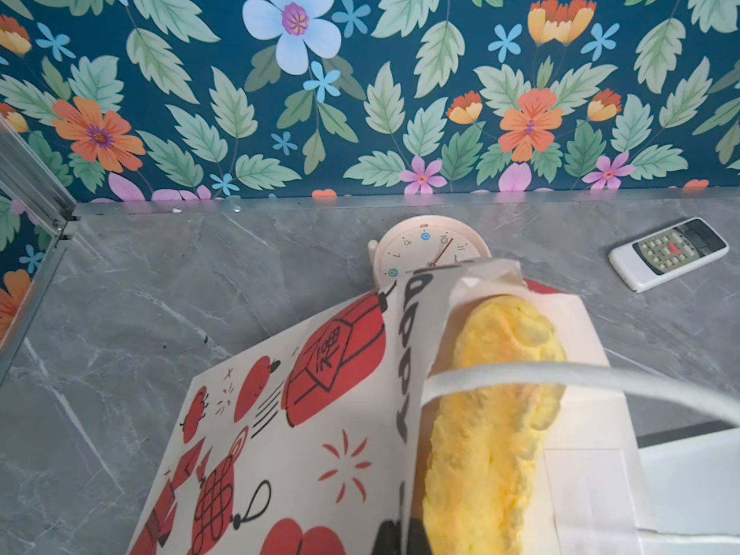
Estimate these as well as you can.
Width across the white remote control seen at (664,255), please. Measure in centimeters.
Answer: Maybe 5.5 centimeters.
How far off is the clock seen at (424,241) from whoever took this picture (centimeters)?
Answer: Roughly 42.1 centimeters.
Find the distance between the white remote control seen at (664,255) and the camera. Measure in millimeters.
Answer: The depth is 429 millimeters.
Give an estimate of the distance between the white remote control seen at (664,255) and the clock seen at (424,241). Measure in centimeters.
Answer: It's about 26.8 centimeters.
